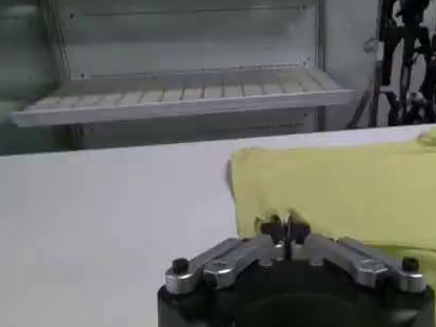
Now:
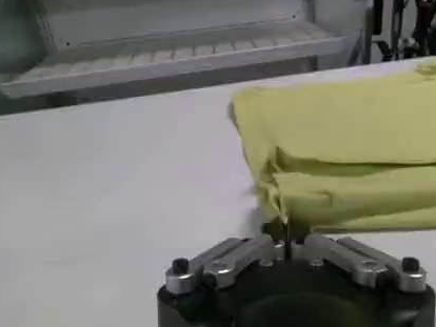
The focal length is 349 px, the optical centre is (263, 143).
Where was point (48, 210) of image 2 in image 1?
[31, 276]
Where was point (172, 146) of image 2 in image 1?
[166, 209]
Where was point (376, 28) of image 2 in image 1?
[385, 80]
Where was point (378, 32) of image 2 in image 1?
[387, 83]
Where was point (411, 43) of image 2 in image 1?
[419, 97]
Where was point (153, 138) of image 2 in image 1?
[148, 197]
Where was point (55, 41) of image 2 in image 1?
[70, 72]
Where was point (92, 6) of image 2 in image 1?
[109, 41]
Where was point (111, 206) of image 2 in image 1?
[95, 277]
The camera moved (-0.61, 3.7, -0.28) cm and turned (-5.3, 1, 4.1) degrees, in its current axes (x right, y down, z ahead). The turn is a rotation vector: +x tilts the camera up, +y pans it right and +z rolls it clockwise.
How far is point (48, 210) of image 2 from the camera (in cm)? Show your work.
Same point in image 1: (31, 276)
Lens distortion: small
Without the rotation = (31, 276) rotated by (5.3, -1, -4.1) degrees = (39, 257)
Parallax in y = 257 − 210 = 47 px
Pixels from centre = 257 − 143 = 114 px
Depth = (focal length × move down − pixels from centre × move ahead) ÷ parallax = (349 × 3.7 − 114 × (-0.28)) ÷ 47 = (1291.3 − (-31.92)) ÷ 47 = 1323.22 ÷ 47 = 28.2 cm
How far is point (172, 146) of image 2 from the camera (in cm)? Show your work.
Same point in image 1: (166, 209)
Lens distortion: small
Without the rotation = (166, 209) rotated by (5.3, -1, -4.1) degrees = (165, 183)
Parallax in y = 183 − 146 = 37 px
Pixels from centre = 183 − 143 = 40 px
Depth = (focal length × move down − pixels from centre × move ahead) ÷ parallax = (349 × 3.7 − 40 × (-0.28)) ÷ 37 = (1291.3 − (-11.2)) ÷ 37 = 1302.5 ÷ 37 = 35.2 cm
